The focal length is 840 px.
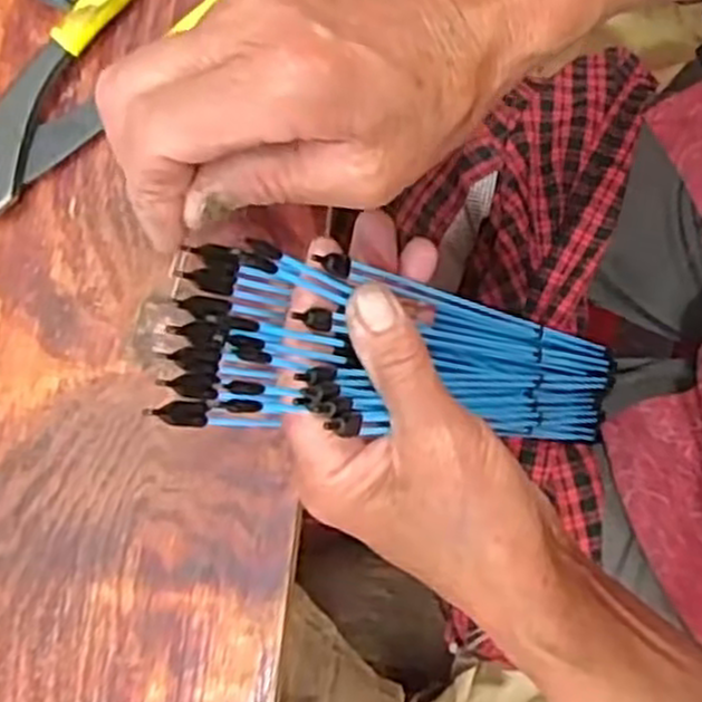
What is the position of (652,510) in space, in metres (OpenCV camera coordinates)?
(0.182, 0.092, 0.501)

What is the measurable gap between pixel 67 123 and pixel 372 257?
13.6cm

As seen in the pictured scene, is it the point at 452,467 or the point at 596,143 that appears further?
the point at 596,143

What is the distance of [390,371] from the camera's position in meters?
0.304

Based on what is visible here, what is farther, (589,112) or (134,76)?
(589,112)

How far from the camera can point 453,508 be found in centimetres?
28.8

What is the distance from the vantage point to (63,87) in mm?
356

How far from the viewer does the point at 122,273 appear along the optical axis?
13.82 inches

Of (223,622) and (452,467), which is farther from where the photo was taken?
(223,622)

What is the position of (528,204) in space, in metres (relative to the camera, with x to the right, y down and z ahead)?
(0.115, -0.095, 0.523)

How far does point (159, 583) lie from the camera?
348mm

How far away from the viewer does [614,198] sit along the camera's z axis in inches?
19.79

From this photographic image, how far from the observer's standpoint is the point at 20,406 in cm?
35.7

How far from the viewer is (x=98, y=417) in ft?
1.159

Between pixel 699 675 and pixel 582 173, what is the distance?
307 millimetres

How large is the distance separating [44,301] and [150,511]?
92mm

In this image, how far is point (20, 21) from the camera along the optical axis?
36.1cm

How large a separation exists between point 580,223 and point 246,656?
0.308 m

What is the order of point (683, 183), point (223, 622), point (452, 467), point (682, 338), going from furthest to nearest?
point (682, 338) > point (683, 183) > point (223, 622) > point (452, 467)

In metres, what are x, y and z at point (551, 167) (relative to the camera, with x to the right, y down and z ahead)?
(0.130, -0.119, 0.518)

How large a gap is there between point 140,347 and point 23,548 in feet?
0.276

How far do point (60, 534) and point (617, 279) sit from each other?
377mm

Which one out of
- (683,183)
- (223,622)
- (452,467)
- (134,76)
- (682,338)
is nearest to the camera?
(134,76)
